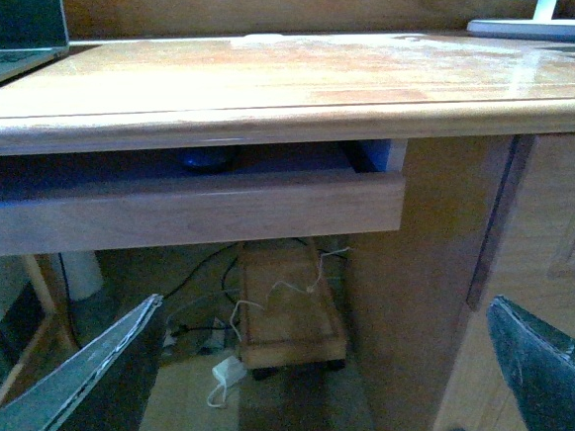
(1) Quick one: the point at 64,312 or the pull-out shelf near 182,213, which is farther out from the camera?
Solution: point at 64,312
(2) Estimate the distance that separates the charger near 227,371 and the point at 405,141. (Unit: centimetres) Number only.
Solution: 90.5
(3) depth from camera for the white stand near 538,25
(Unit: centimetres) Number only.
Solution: 62.1
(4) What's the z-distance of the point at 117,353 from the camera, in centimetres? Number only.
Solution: 7.6
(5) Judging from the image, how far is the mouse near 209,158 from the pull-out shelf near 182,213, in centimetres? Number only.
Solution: 4.7
